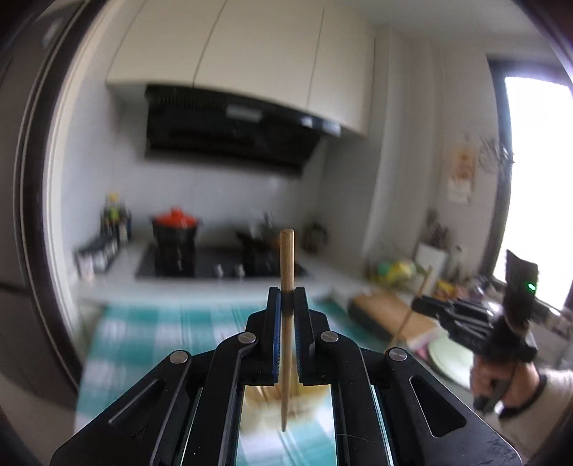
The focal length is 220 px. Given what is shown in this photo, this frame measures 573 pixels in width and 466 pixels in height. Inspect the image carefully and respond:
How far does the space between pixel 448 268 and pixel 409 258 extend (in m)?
0.234

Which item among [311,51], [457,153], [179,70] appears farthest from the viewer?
[457,153]

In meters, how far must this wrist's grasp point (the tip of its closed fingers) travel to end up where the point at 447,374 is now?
0.613

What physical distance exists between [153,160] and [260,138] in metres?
0.588

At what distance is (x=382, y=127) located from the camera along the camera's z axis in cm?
94.6

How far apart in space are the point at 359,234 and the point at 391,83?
0.875m

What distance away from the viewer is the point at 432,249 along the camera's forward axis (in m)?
0.891

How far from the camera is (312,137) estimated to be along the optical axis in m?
1.100

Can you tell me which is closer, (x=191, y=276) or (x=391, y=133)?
(x=191, y=276)

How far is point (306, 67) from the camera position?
2.621 feet

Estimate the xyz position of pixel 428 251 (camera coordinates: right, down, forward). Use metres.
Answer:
(0.698, 0.068, 0.911)

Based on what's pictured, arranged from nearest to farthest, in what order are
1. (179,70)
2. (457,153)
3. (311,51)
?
(179,70) → (311,51) → (457,153)

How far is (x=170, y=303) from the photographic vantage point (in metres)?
0.645

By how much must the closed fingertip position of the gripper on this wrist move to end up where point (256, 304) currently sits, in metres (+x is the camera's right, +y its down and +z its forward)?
(-0.103, 0.210, 0.653)

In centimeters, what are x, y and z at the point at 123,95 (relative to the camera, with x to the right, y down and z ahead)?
(-73.5, -64.7, 64.4)

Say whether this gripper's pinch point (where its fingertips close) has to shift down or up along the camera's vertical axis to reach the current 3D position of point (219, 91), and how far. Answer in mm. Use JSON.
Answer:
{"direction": "up", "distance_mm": 610}

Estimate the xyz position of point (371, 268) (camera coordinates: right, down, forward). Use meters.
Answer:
(0.444, 0.160, 1.064)

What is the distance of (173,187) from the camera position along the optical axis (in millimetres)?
1071

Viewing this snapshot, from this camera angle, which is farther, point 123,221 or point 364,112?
point 364,112

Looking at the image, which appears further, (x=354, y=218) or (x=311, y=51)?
(x=354, y=218)

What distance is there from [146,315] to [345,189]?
1.136m

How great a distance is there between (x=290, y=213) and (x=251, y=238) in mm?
518

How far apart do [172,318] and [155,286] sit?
13.9cm

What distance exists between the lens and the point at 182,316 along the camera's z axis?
2.067 feet

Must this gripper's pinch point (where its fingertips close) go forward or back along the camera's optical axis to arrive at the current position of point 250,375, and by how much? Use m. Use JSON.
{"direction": "back", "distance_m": 0.067}

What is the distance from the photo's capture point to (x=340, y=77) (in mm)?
880

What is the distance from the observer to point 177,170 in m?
1.056
